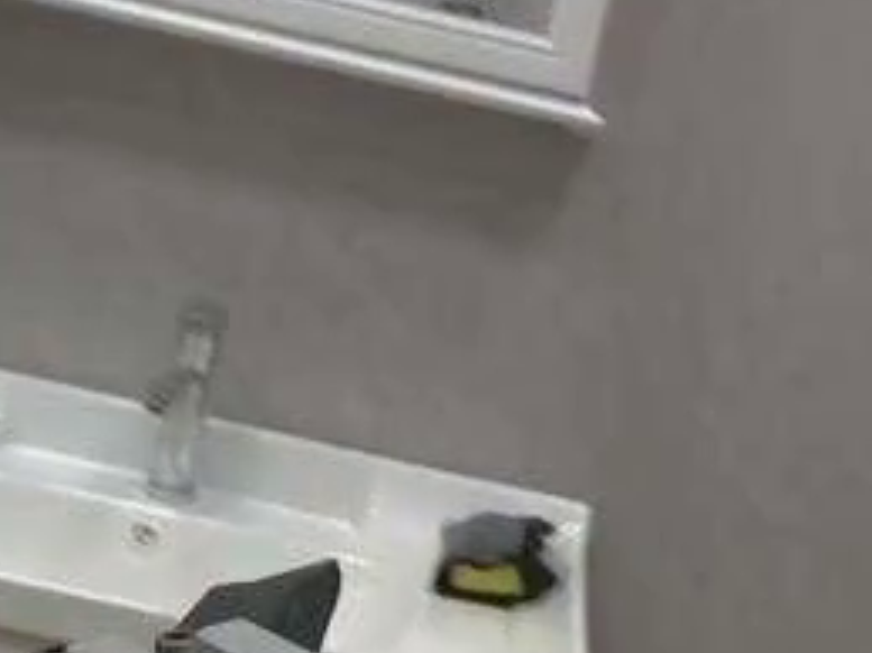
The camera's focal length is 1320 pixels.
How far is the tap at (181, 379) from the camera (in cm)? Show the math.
Real size ≈ 19.5 cm
Edges: (160, 500), (196, 302)
Size in pixels = √((196 - 160)² + (500 - 302)²) = 201 px
Depth = focal length · real size / size in pixels = 1320 · 19.5 / 201 = 128.1 cm
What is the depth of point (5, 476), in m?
1.22
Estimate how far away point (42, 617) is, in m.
0.86
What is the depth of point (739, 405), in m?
1.33
